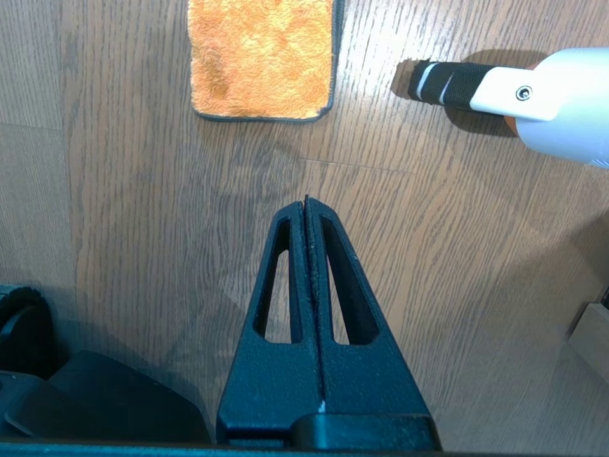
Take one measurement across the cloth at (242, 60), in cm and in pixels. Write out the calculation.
Physical span ≈ 14.1 cm
Opposite edges: (191, 60), (337, 60)
Span in pixels = 337 - 191 = 146 px
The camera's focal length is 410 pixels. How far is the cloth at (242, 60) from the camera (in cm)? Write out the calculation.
Distance = focal length × physical span / span in pixels = 410 × 14.1 / 146 = 39.6 cm
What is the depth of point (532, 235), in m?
0.45
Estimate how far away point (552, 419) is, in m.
0.55
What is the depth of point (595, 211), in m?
0.44
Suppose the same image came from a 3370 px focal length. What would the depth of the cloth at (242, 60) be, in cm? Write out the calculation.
Distance = focal length × physical span / span in pixels = 3370 × 14.1 / 146 = 325.5 cm
